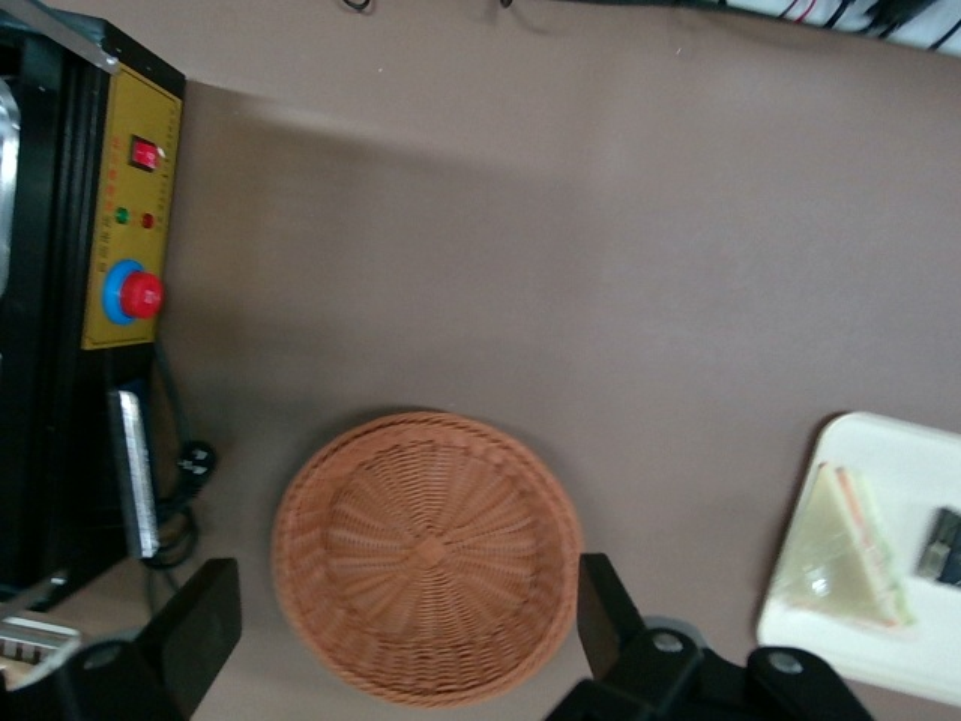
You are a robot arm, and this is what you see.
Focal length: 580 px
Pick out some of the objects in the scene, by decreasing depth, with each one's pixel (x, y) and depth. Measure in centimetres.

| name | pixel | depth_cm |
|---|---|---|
| brown wicker basket | [427, 559] | 59.4 |
| wrapped sandwich | [837, 559] | 58.5 |
| small black object | [197, 460] | 58.1 |
| white tray | [912, 472] | 57.1 |
| small black object | [640, 672] | 9.6 |

